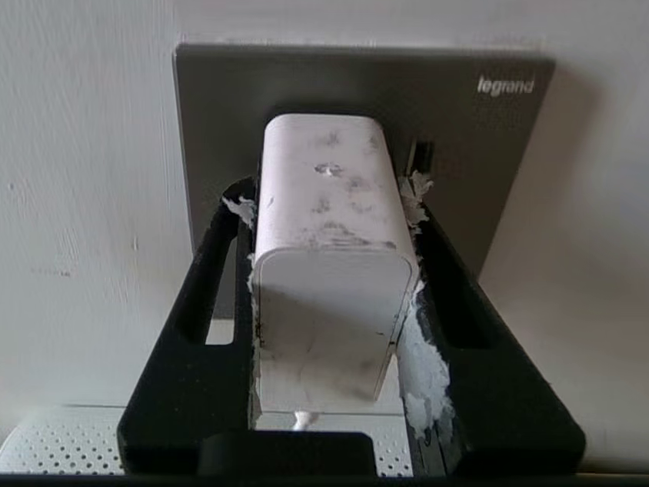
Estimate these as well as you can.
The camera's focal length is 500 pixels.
Dragging the dark grey wall socket to the left in the image: toward the centre or away from the centre?
Answer: toward the centre
Would pulling the dark grey wall socket to the right bring it closer to the centre of the photo?
Answer: no
